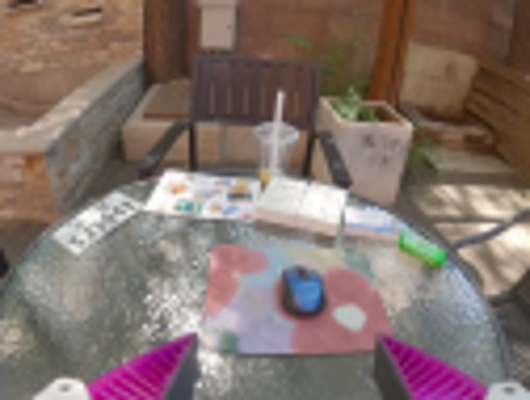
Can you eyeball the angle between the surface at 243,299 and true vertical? 89 degrees
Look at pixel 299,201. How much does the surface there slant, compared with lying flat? 3 degrees
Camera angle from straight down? 58 degrees
